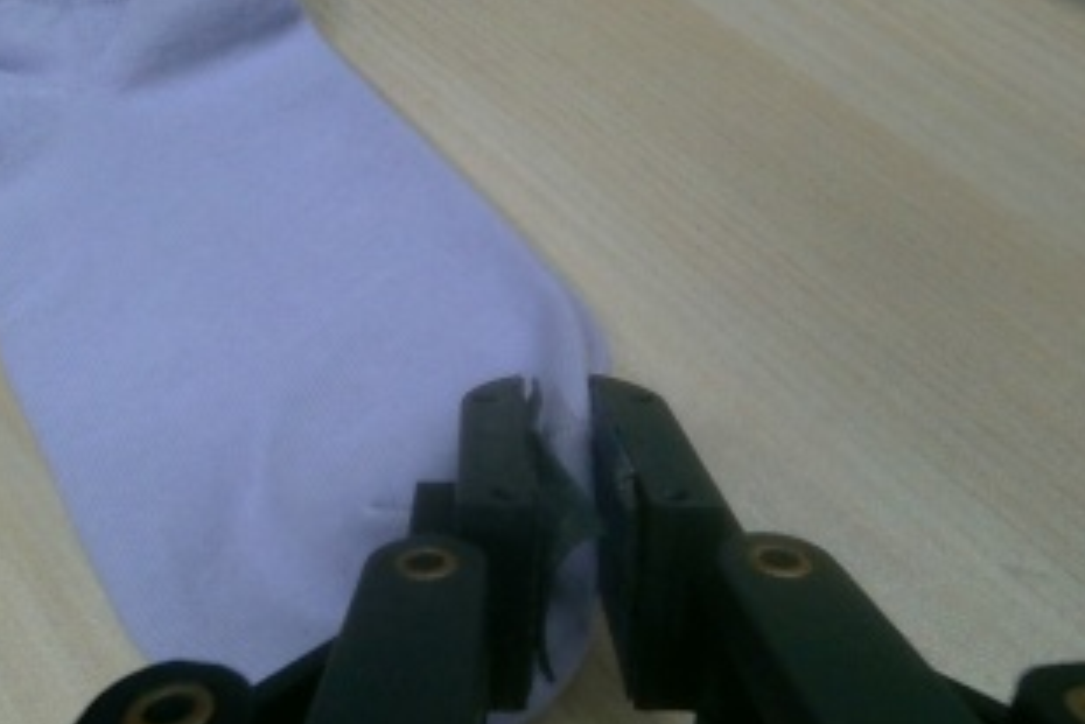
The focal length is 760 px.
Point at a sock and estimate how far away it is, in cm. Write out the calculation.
Location: (253, 288)
Edges: (10, 378), (404, 124)
Size in the image = sqrt((404 - 10)**2 + (378 - 124)**2) = 469 px
Real size ~ 7.9 cm
Depth = focal length * real size / size in the image = 760 * 7.9 / 469 = 12.8 cm
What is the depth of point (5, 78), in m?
0.15
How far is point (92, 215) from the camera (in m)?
0.13
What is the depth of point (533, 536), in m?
0.07
